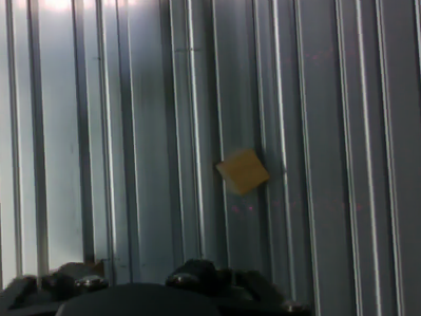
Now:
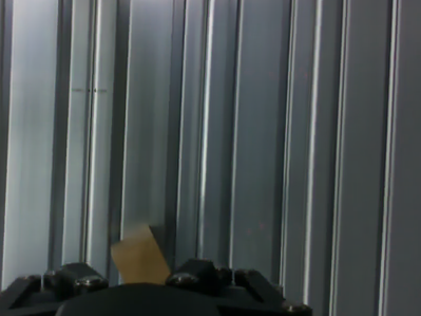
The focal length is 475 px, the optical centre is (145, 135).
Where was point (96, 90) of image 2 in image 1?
[194, 73]
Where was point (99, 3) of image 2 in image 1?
[191, 9]
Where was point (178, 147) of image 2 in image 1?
[260, 111]
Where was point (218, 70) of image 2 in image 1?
[285, 50]
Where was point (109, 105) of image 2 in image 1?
[205, 83]
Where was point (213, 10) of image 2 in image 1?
[276, 6]
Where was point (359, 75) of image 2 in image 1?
[394, 45]
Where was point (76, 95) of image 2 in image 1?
[180, 78]
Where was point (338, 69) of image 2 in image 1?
[377, 42]
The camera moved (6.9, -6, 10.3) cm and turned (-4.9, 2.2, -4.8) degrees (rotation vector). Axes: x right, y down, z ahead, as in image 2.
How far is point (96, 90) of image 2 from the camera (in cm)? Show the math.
Match in image 1: (194, 73)
Lens distortion: small
With the camera's turn undone = (194, 73) rotated by (4.9, -2.2, 4.8) degrees = (183, 35)
Disparity in x = 183 - 96 = 87 px
Pixels from centre = 183 - 145 = 38 px
Depth = (focal length * move right - pixels from centre * move ahead) / disparity = (475 * 6.9 - 38 * 10.3) / 87 = (3277.5 - 391.4) / 87 = 2886.1 / 87 = 33.2 cm
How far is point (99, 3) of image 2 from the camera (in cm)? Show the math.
Match in image 1: (191, 9)
Lens distortion: small
With the camera's turn undone = (191, 9) rotated by (4.9, -2.2, 4.8) degrees = (186, -31)
Disparity in x = 186 - 99 = 87 px
Pixels from centre = 186 - 145 = 41 px
Depth = (focal length * move right - pixels from centre * move ahead) / disparity = (475 * 6.9 - 41 * 10.3) / 87 = (3277.5 - 422.3) / 87 = 2855.2 / 87 = 32.8 cm
